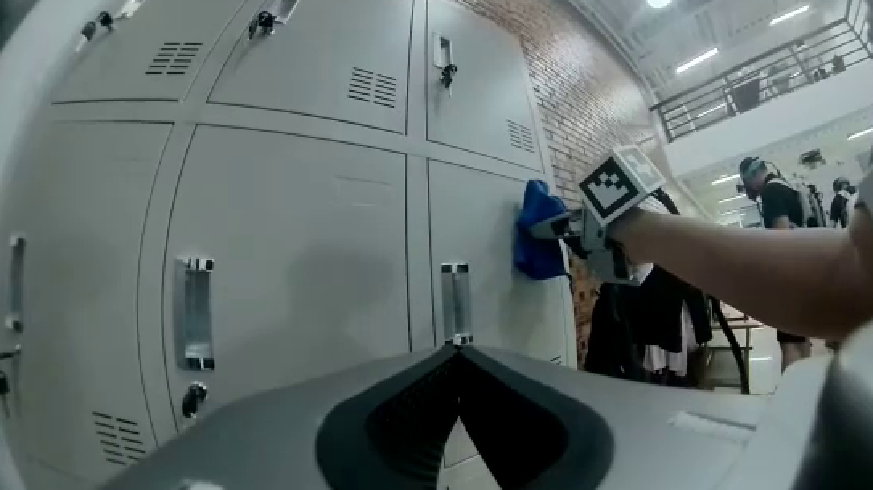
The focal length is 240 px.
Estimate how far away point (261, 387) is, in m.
0.173
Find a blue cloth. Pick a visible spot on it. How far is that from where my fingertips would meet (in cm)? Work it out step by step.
Where the fingertips would meet: pixel (476, 343), depth ~ 11.0 cm
Blue cloth: pixel (541, 259), depth ~ 36.9 cm
Forward = object depth - fingertip depth = 36.9 - 11.0 = 25.9 cm
Right of the fingertips ~ 11.9 cm
Down from the fingertips ~ -1.0 cm
Straight-line distance = sqrt(forward**2 + right**2 + down**2) = sqrt(25.9**2 + 11.9**2 + (-1.0)**2) = 28.5 cm
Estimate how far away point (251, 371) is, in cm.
17.3
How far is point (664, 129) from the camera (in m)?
3.774
